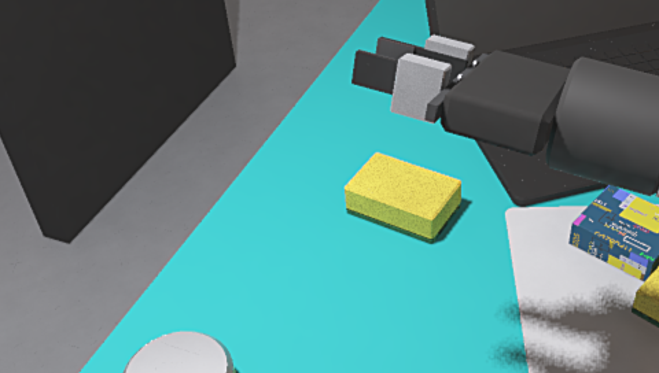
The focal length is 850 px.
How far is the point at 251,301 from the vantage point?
753mm

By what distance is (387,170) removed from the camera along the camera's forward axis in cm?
82.1

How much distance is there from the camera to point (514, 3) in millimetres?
985

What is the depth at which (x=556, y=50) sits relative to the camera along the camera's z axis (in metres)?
1.00

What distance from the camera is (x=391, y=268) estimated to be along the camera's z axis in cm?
77.0

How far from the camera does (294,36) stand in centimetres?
245.5
